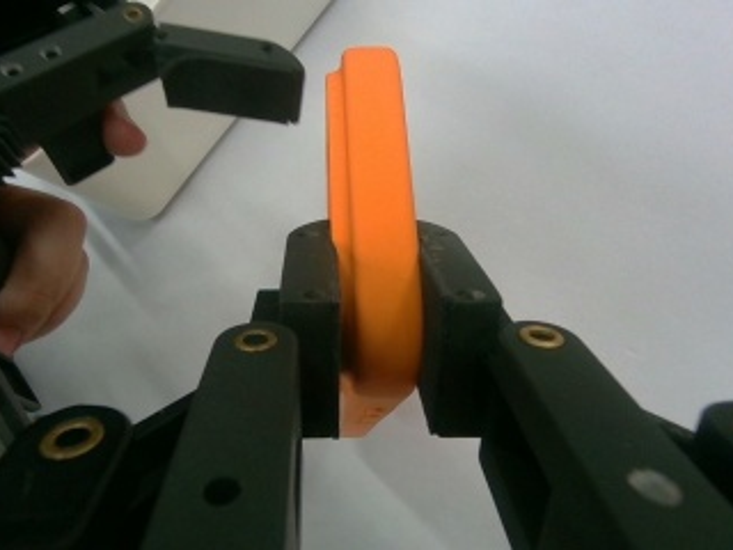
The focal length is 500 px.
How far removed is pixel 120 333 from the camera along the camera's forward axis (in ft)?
0.984

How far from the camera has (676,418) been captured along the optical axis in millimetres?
206

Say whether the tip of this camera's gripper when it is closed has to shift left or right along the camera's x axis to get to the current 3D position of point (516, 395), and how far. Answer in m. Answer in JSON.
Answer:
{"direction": "right", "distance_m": 0.018}

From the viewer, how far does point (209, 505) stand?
45mm

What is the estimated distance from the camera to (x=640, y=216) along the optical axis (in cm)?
23.2

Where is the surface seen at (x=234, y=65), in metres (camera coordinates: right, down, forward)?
(-0.036, -0.057, 0.134)

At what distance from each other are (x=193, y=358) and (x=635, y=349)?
0.727ft

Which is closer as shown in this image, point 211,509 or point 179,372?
point 211,509

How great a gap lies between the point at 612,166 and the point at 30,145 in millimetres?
237

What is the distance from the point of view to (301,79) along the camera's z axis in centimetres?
13.9

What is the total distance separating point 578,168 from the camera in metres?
0.247

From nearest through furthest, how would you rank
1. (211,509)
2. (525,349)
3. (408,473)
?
(211,509), (525,349), (408,473)

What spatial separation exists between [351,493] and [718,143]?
0.754ft

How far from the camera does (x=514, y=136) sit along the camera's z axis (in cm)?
26.1

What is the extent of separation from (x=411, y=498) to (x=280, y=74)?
184mm

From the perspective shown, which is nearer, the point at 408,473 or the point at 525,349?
the point at 525,349

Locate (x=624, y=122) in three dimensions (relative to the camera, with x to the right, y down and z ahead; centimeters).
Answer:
(12.3, -7.3, 24.7)

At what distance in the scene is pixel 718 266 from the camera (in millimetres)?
217

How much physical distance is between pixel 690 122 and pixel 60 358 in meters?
0.375

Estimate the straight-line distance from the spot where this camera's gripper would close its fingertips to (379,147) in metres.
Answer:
0.041

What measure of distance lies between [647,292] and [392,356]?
185mm

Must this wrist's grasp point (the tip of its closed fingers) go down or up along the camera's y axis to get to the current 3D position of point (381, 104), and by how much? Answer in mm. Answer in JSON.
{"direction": "up", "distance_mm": 35}

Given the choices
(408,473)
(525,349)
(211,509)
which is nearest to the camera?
(211,509)

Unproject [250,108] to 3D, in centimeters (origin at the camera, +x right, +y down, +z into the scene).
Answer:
(-3.5, -5.0, 14.8)

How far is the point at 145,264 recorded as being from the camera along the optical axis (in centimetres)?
30.9

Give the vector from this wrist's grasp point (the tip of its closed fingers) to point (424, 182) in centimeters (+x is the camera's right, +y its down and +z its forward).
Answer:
(2.9, -5.6, 15.5)
